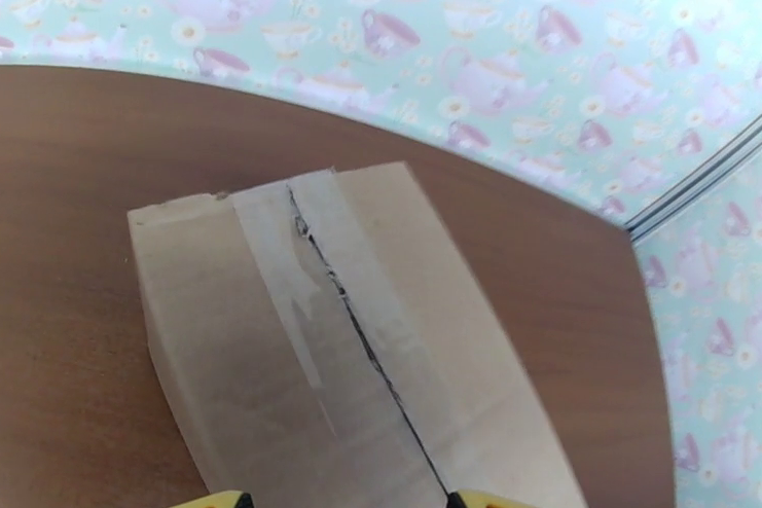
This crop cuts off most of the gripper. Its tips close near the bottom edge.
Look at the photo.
The left-right offset of the cardboard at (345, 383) with respect to the end effector is 0.2 in left.
Looking through the camera, the cardboard is about 5.9 in away.
